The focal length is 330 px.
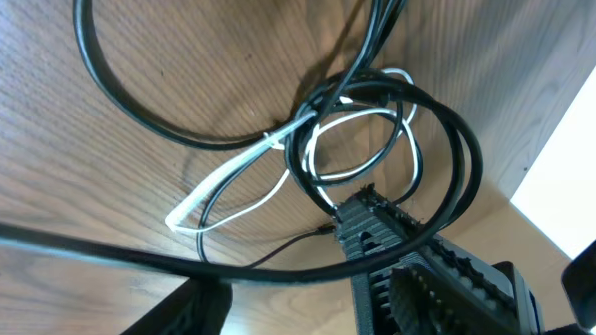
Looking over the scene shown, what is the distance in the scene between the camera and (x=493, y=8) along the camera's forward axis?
0.771 feet

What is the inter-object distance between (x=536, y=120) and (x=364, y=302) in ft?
1.595

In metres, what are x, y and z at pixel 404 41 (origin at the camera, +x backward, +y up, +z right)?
(-0.218, 0.085, 0.072)

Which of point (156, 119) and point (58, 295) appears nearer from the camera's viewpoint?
point (156, 119)

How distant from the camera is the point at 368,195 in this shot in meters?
0.146

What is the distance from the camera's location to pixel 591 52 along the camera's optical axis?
1.255 ft

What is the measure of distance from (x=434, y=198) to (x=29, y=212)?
0.498 meters

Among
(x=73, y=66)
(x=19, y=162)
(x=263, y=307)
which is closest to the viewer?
(x=73, y=66)

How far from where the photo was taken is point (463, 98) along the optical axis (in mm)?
317

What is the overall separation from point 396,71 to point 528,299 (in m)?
0.162

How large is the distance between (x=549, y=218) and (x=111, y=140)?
924mm

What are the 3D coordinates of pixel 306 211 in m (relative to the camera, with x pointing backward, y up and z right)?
(-0.337, -0.046, 0.009)

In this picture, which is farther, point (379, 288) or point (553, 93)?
point (553, 93)

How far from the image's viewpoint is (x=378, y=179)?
36.3 cm

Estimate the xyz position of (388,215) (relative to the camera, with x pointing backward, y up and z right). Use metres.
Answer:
(-0.140, -0.021, 0.040)

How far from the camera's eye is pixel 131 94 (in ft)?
0.520

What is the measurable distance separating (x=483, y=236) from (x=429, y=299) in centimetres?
91.4

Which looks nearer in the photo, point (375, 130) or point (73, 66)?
point (73, 66)

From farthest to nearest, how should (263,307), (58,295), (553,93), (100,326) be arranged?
(263,307), (553,93), (100,326), (58,295)

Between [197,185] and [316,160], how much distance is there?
0.326ft

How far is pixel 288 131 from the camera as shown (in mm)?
217

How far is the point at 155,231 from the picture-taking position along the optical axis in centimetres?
24.6

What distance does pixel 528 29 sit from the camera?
0.913 feet
